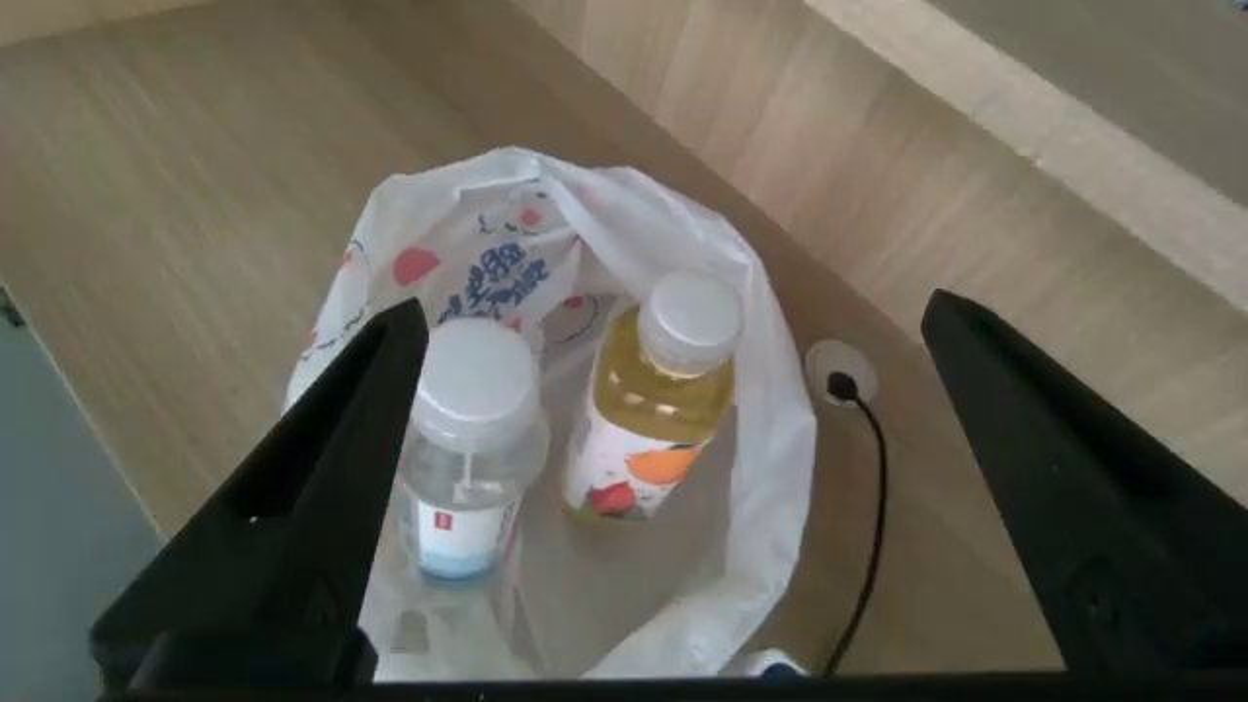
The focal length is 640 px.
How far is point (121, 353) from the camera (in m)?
0.37
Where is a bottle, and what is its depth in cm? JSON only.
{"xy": [660, 383], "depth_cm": 25.8}
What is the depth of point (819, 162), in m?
0.48
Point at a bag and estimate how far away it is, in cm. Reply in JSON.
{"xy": [527, 240], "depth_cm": 37.6}
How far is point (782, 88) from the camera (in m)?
0.47
